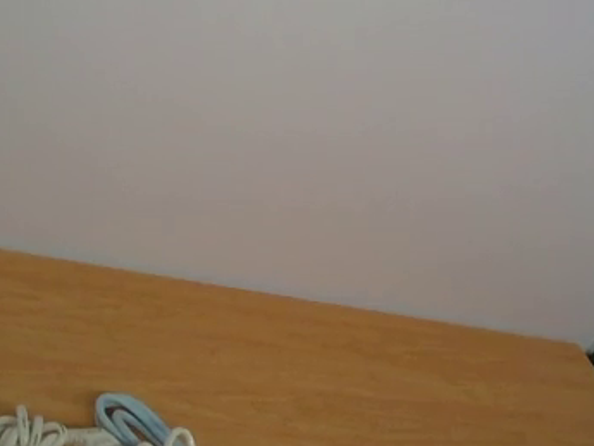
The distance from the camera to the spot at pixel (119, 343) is 67.2 cm.
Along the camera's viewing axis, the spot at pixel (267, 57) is 65.2 cm out.
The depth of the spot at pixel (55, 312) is 67.3 cm.
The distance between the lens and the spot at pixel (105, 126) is 65.9 cm.
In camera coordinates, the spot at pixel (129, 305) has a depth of 72.2 cm.
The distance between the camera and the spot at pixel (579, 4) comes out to 68.8 cm.
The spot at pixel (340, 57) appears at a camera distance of 66.8 cm.
